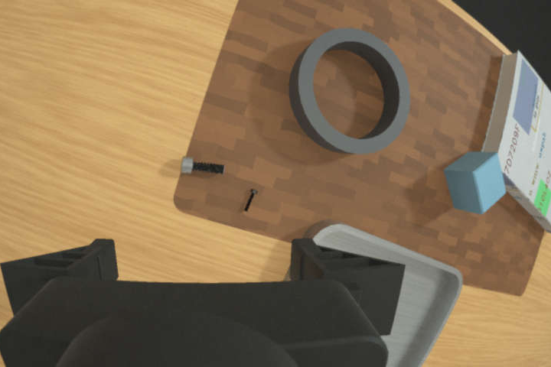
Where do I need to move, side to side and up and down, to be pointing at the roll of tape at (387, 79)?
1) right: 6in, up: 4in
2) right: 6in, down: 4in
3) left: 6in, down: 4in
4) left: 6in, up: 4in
1

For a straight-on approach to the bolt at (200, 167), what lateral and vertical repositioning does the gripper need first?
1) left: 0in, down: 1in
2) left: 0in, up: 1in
2

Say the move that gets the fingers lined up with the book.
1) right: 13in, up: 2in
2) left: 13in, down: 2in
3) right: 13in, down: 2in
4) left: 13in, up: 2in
1

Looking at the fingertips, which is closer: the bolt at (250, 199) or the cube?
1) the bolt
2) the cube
1

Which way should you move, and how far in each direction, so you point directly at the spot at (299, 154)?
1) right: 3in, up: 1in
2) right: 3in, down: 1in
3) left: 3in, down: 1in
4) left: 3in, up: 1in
1

